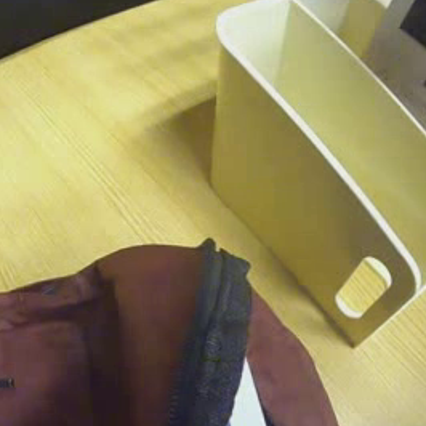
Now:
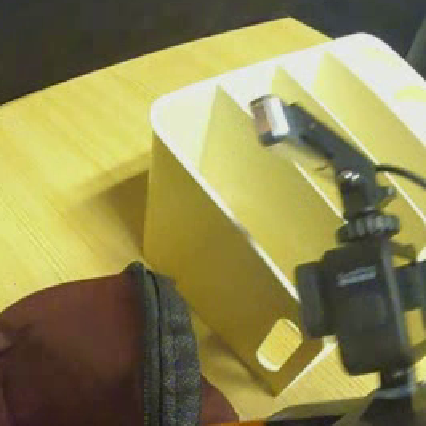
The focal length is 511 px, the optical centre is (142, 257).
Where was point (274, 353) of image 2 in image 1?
[356, 297]
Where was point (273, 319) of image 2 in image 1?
[355, 259]
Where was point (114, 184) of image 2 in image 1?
[179, 112]
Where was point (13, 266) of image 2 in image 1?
[70, 199]
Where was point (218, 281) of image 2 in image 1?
[295, 216]
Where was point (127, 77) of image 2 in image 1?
[189, 5]
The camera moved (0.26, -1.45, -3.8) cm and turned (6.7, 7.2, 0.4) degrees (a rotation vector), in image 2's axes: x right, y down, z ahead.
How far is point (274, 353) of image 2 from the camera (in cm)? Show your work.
In image 1: (356, 297)
Lens distortion: too large to triangulate
Depth by eye ~ 46.1 cm
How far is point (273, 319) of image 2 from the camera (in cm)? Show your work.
In image 1: (355, 259)
Lens distortion: too large to triangulate
Depth by eye ~ 38.4 cm
